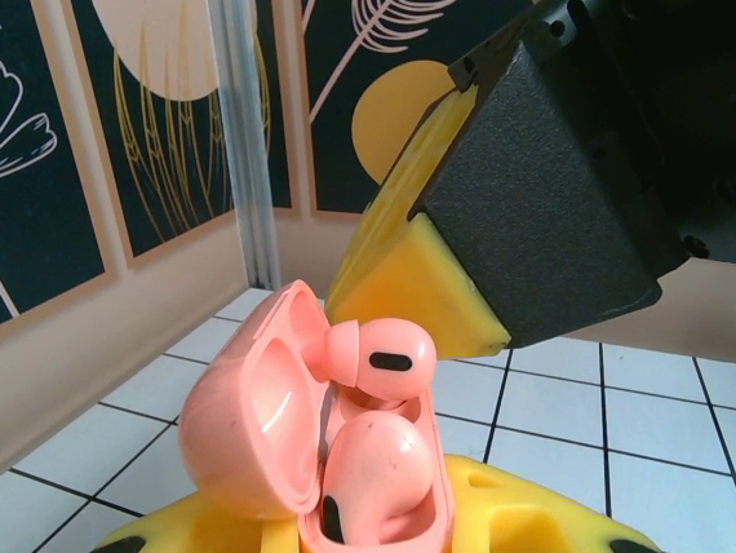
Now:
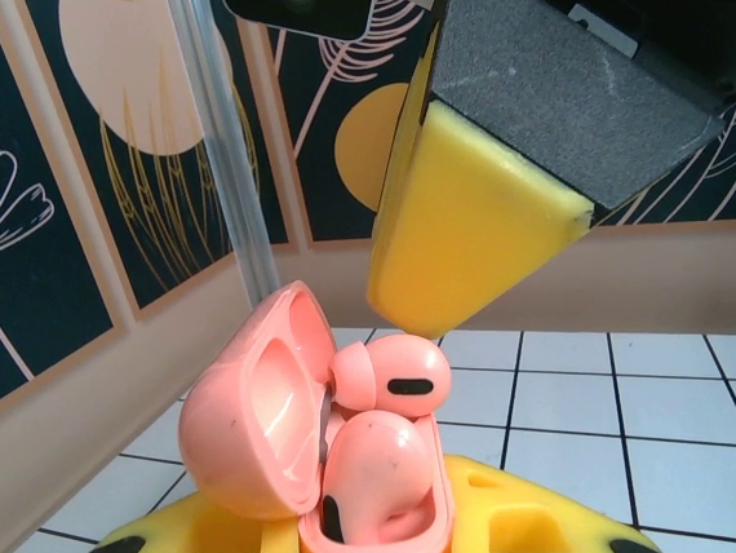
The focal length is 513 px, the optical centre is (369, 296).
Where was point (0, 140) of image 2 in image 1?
[7, 61]
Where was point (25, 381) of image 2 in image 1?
[9, 318]
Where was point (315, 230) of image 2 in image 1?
[320, 199]
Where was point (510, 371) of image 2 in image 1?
[500, 368]
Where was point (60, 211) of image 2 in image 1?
[62, 145]
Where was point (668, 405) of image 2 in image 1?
[652, 423]
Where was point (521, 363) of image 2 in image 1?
[511, 362]
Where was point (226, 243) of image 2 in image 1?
[228, 200]
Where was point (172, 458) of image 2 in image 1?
[153, 413]
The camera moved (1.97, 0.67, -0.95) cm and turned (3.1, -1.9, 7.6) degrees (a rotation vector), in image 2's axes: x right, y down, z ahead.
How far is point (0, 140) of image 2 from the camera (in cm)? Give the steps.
Match in image 1: (7, 61)
Lens distortion: small
Without the rotation = (7, 61) rotated by (-3.1, 1.9, -7.6) degrees = (14, 145)
Shift in x = 14 − 0 = 14 px
Pixels from centre = 14 − 369 = -355 px
Depth = (focal length × move right − pixels from centre × move ahead) / shift = (513 × 1.97 − (-355) × (-0.95)) / 14 = (1010.61 − 337.25) / 14 = 673.36 / 14 = 48.1 cm
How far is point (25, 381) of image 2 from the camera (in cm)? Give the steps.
Match in image 1: (9, 318)
Lens distortion: small
Without the rotation = (9, 318) rotated by (-3.1, 1.9, -7.6) degrees = (39, 391)
Shift in x = 39 − 25 = 14 px
Pixels from centre = 39 − 369 = -330 px
Depth = (focal length × move right − pixels from centre × move ahead) / shift = (513 × 1.97 − (-330) × (-0.95)) / 14 = (1010.61 − 313.5) / 14 = 697.11 / 14 = 49.8 cm
